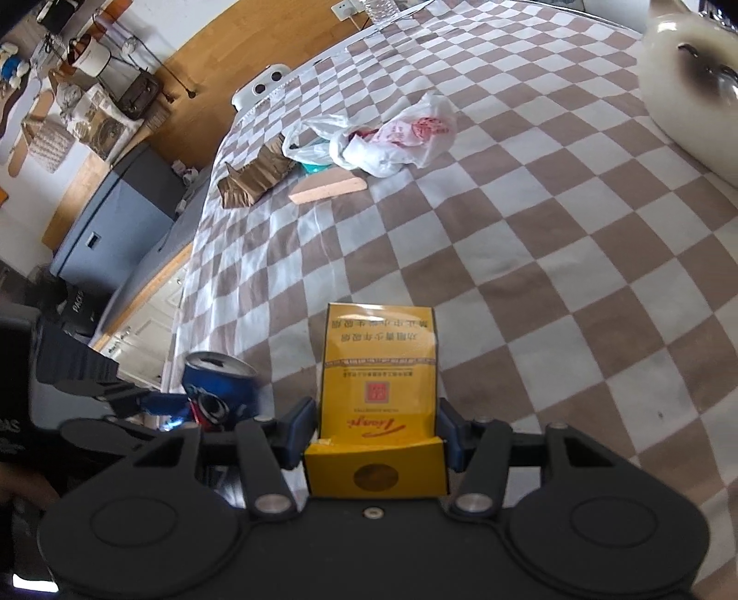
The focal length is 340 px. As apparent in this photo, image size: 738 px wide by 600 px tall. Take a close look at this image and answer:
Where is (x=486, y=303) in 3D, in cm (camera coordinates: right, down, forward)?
(6.0, -0.9, 18.2)

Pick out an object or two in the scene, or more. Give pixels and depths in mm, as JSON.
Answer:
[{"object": "yellow cigarette pack", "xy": [378, 369], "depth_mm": 136}]

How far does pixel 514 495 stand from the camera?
0.126 metres

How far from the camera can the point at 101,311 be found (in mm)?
1335

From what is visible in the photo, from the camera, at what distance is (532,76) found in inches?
10.12

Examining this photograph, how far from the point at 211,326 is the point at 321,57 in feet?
2.523

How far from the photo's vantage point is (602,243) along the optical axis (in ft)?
0.526

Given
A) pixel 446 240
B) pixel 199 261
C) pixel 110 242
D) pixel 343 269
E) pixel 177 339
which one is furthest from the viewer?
pixel 110 242

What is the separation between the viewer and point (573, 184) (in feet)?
0.609

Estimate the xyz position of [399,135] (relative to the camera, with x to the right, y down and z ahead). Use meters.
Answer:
(0.016, -0.126, 0.210)

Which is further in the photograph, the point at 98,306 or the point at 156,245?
the point at 98,306

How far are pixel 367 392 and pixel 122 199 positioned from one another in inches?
56.57

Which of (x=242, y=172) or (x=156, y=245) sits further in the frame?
(x=156, y=245)

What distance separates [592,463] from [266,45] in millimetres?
1588

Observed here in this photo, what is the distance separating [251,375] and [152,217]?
1.325 meters

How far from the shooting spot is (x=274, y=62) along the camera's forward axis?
1.090 metres

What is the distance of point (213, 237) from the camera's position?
39.5 centimetres

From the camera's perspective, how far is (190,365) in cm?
20.3
